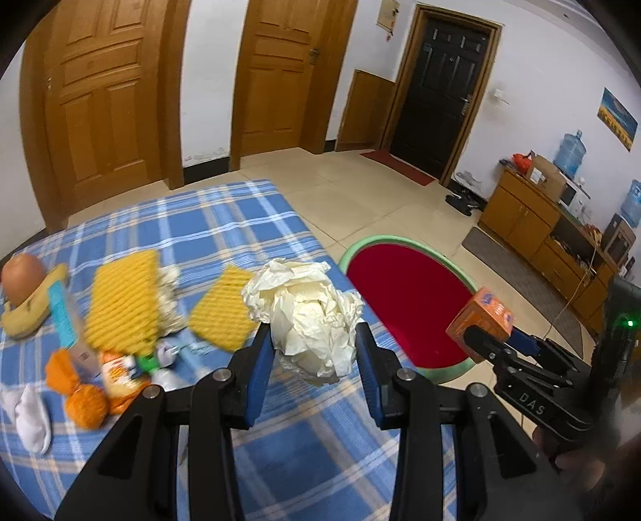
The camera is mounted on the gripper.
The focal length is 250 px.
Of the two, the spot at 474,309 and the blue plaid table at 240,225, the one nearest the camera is the spot at 474,309.
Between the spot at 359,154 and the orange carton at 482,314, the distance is two hundred sixty centimetres.
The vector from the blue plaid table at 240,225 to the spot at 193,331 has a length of seventeen centimetres.
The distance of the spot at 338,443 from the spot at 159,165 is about one hundred eighty-two centimetres.
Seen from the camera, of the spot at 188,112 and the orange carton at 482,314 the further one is the spot at 188,112.
